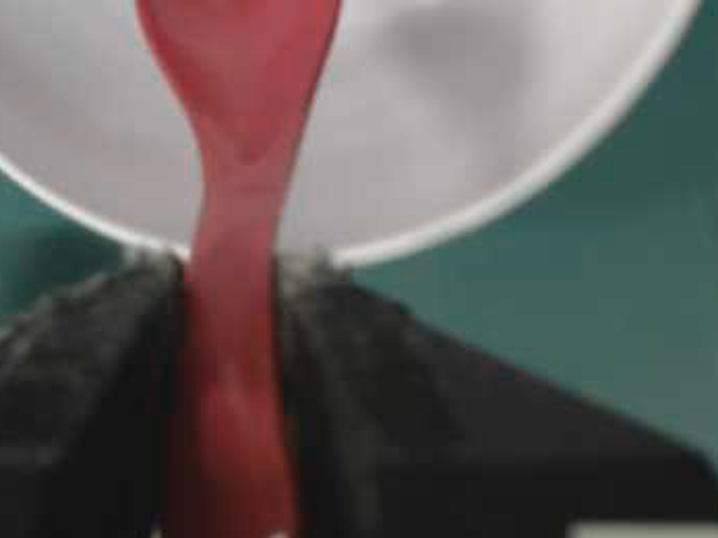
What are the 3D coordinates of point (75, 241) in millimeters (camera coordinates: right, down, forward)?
(-66, -6, 310)

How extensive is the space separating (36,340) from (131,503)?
0.056ft

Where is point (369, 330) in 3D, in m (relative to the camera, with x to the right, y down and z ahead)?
(0.001, 0.005, 0.122)

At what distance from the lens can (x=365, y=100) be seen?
26.9 cm

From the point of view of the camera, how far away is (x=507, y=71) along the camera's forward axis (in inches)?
9.90

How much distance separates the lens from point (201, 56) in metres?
0.167

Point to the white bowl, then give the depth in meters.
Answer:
(582, 133), 0.226 meters

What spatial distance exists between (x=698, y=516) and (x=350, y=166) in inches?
7.10

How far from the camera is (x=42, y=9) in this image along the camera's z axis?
264 mm

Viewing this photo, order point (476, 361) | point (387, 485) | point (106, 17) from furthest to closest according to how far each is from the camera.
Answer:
point (106, 17)
point (476, 361)
point (387, 485)

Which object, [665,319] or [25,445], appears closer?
[25,445]

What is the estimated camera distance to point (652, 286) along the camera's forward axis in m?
0.299

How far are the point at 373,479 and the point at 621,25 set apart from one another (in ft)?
0.524

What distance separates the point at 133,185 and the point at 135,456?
0.441ft

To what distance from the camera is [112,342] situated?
0.115m

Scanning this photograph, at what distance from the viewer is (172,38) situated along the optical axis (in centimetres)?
16.9

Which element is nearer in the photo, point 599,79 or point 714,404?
point 599,79

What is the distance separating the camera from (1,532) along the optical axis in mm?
78
